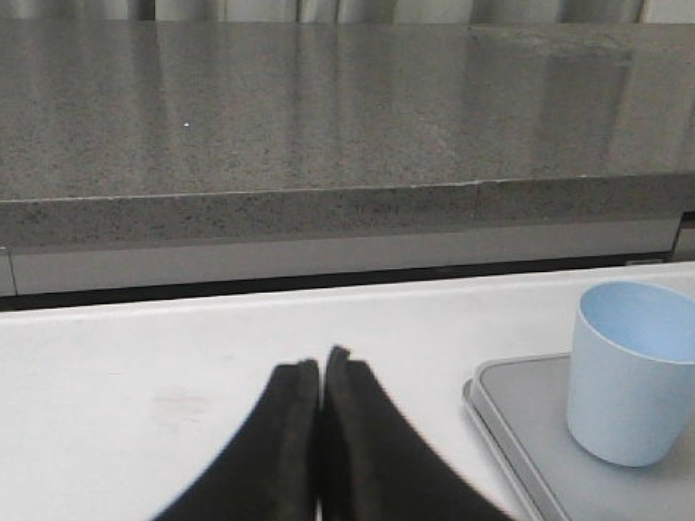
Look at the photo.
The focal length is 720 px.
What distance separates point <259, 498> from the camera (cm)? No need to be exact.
~8 cm
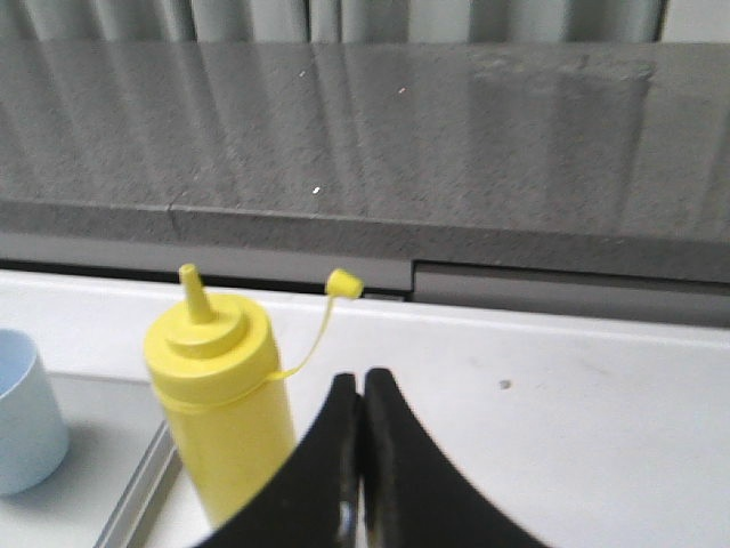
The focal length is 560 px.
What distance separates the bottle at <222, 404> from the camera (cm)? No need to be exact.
~26 cm
